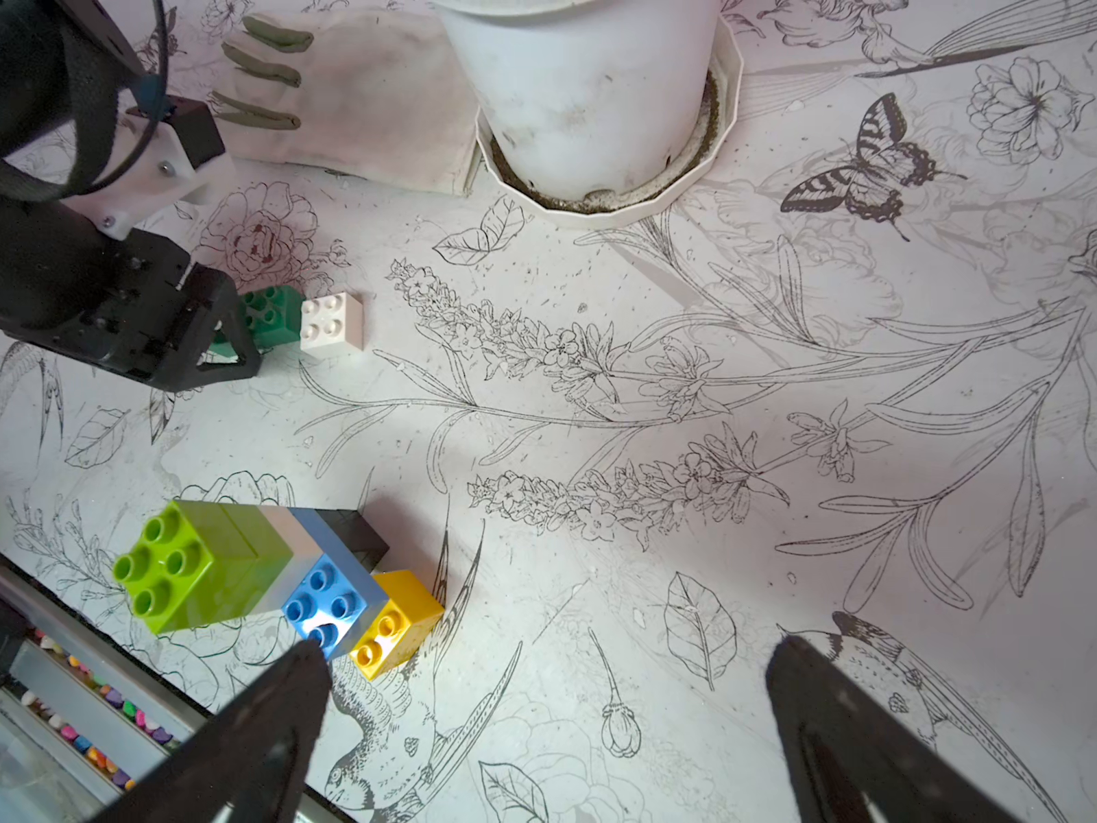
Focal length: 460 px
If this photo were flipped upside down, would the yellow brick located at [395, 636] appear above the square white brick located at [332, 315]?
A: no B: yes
B

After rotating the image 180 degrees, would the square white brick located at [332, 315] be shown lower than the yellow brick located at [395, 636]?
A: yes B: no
A

